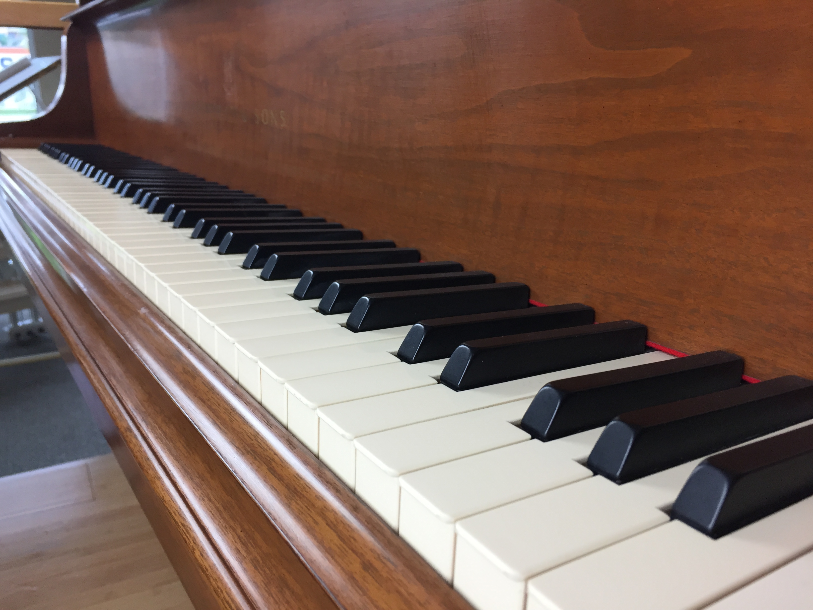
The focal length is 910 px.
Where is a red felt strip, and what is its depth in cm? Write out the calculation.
Pixel: (656, 345)
Opposite edges: (527, 300), (758, 381)
Size in pixels = sqrt((758 - 527)**2 + (381 - 300)**2) = 245 px
Physical size ~ 10.3 cm
Depth = focal length * physical size / size in pixels = 910 * 10.3 / 245 = 38.3 cm
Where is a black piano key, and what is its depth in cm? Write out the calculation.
Pixel: (627, 392)
Opposite edges: (523, 418), (744, 363)
Size in pixels = sqrt((744 - 523)**2 + (418 - 363)**2) = 228 px
Physical size ~ 8.3 cm
Depth = focal length * physical size / size in pixels = 910 * 8.3 / 228 = 33.1 cm
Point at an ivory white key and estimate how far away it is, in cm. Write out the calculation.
Pixel: (429, 409)
Opposite edges: (319, 438), (668, 355)
Size in pixels = sqrt((668 - 319)**2 + (438 - 355)**2) = 359 px
Physical size ~ 12.7 cm
Depth = focal length * physical size / size in pixels = 910 * 12.7 / 359 = 32.2 cm
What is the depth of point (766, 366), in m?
0.360
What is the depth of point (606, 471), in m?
0.287
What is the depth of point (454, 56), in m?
0.498
